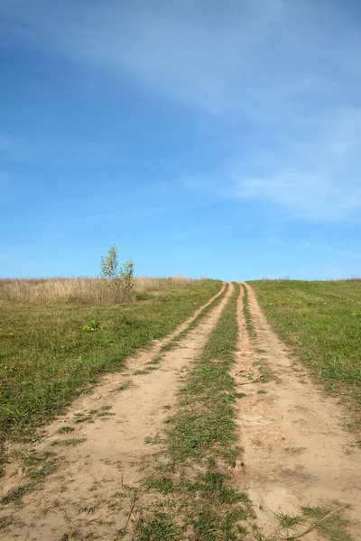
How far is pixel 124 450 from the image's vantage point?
16.9ft

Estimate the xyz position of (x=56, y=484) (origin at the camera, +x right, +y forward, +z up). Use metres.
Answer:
(-1.49, 4.36, -2.58)

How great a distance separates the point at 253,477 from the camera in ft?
14.4

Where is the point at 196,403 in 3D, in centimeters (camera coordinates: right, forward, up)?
(30, 682, -251)

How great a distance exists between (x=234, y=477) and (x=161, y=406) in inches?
105

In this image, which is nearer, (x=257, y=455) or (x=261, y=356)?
(x=257, y=455)

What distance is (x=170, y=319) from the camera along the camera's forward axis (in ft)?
58.2

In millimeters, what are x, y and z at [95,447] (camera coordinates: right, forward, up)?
(-1243, 5273, -2584)

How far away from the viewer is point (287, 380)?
324 inches

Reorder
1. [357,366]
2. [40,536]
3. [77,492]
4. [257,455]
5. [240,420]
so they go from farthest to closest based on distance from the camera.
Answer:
[357,366], [240,420], [257,455], [77,492], [40,536]

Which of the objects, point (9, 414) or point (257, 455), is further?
point (9, 414)

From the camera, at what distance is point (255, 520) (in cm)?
362

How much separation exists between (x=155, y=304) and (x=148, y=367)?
15.8 metres

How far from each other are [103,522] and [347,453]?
3.38 meters

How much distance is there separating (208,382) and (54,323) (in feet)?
35.4

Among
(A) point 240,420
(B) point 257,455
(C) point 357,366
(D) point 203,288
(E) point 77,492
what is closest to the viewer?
(E) point 77,492

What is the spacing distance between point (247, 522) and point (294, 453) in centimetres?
164

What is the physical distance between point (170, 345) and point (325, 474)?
7906 millimetres

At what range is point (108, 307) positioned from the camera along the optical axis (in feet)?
82.9

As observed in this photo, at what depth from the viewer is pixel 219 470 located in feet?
14.8

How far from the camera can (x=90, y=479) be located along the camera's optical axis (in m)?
4.43

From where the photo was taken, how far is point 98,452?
5.13 meters

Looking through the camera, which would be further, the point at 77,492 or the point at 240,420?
the point at 240,420
